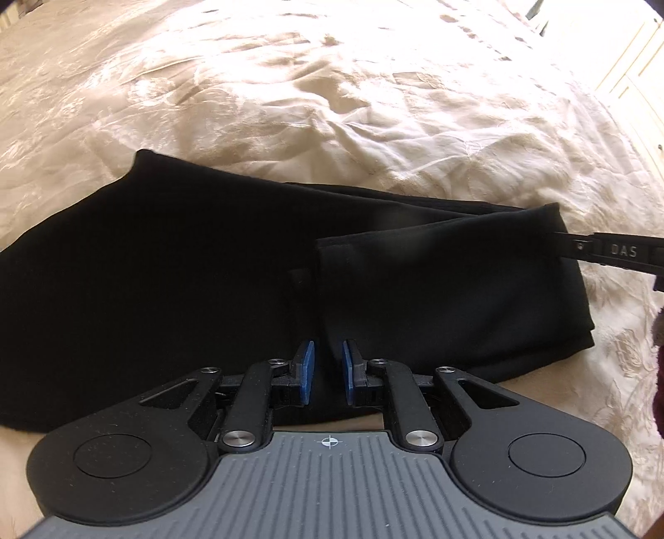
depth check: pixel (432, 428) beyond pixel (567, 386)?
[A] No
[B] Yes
A
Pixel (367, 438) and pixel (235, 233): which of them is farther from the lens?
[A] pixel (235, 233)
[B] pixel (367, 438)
A
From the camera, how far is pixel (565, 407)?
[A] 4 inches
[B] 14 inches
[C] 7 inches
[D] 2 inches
C
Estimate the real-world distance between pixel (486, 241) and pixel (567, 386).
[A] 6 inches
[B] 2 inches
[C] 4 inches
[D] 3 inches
A
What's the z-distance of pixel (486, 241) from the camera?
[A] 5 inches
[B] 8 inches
B
